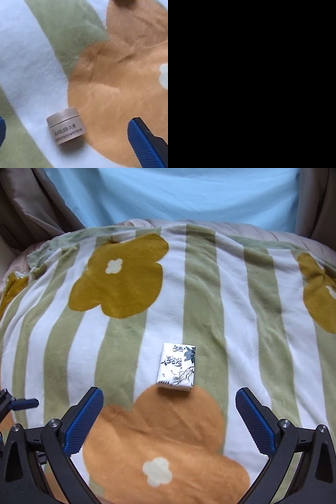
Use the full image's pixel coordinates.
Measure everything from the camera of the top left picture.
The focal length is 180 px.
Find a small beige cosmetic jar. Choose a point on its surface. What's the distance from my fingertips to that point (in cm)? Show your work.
Where the fingertips would meet: pixel (67, 119), depth ≈ 13.1 cm
Small beige cosmetic jar: pixel (66, 129), depth ≈ 15.7 cm
Ahead = object depth - fingertip depth = 15.7 - 13.1 = 2.6 cm
Right of the fingertips ≈ -0.1 cm
Down from the fingertips ≈ 1.7 cm
Total distance = √(ahead² + right² + down²) = √(2.6² + (-0.1)² + 1.7²) = 3.1 cm
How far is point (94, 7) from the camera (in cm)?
20.5
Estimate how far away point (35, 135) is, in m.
0.159
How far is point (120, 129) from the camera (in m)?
0.177
